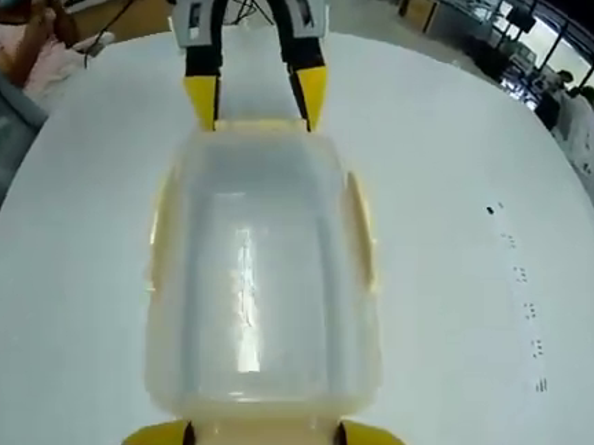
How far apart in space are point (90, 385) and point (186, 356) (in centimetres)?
8.0

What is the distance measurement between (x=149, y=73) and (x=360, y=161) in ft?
1.122

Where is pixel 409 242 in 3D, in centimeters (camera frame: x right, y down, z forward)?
(10.3, 1.4, 25.3)

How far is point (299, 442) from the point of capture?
9.4cm

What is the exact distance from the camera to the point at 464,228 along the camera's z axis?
0.916 ft

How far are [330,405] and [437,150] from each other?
332mm

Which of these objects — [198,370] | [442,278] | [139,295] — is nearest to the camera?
[198,370]

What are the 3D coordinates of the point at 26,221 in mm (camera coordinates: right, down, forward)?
(-275, -20, 205)

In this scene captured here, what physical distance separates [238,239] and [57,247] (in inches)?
6.71

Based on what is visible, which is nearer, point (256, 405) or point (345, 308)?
point (256, 405)

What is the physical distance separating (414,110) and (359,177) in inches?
8.20

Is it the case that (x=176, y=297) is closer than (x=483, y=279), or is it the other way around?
(x=176, y=297)

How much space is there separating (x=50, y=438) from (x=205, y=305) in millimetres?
171

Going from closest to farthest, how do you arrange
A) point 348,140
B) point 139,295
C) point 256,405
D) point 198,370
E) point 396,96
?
1. point 256,405
2. point 198,370
3. point 139,295
4. point 348,140
5. point 396,96

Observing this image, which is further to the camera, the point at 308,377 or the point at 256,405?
the point at 308,377

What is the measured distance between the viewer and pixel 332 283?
0.711 feet

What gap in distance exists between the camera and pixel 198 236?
215mm

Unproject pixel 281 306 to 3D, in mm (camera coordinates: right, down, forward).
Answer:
(-11, 60, 201)

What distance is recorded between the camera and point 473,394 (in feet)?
0.601

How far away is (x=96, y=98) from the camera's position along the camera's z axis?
32.8cm

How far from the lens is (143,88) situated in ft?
1.123

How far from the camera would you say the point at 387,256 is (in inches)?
9.47

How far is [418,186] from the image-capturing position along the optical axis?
0.299 m
